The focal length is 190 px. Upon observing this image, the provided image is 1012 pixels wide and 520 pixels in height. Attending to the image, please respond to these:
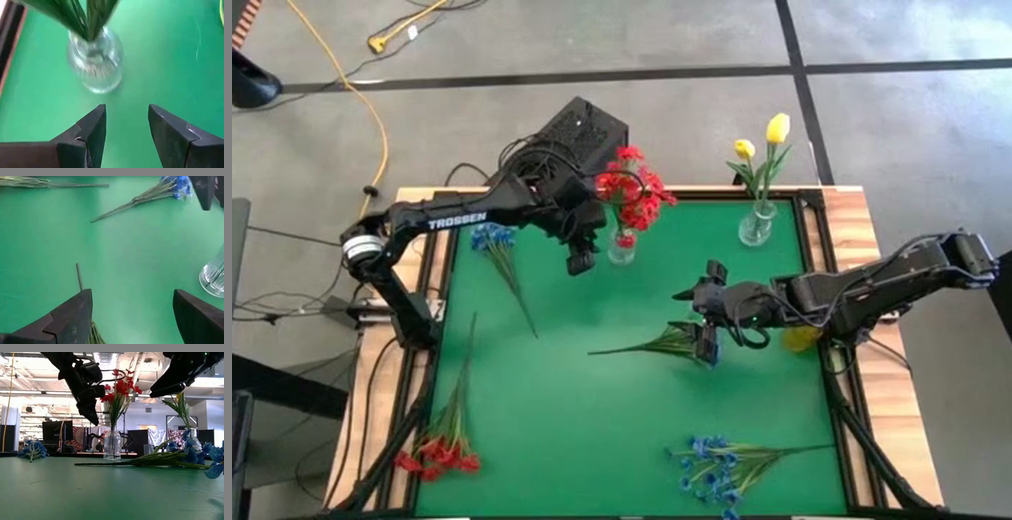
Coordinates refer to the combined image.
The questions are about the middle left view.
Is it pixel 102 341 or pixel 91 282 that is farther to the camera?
pixel 91 282

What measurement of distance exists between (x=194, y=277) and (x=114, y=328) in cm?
17.6

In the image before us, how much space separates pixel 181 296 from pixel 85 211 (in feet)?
1.256

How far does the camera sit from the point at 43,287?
304mm

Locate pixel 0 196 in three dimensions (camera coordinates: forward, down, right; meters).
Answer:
(0.454, -0.153, -0.268)

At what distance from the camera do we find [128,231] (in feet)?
1.322

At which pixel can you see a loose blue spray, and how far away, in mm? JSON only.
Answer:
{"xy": [174, 180], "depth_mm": 478}

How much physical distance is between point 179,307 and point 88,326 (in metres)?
0.048

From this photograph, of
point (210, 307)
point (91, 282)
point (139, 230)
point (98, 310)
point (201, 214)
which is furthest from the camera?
point (201, 214)

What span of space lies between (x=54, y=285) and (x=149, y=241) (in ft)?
0.680

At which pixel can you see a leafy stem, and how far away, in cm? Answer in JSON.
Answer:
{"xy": [80, 279], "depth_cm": 31.8}

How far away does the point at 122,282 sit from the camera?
31.9 cm

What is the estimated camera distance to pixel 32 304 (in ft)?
0.931

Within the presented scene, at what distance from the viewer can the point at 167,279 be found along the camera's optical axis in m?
0.328

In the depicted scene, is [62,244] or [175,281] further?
[62,244]

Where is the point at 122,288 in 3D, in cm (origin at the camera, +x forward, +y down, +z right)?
(31.1, 4.8, 1.7)

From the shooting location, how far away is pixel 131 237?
1.290 ft

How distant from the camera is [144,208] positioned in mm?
461

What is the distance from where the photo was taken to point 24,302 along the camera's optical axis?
0.285m
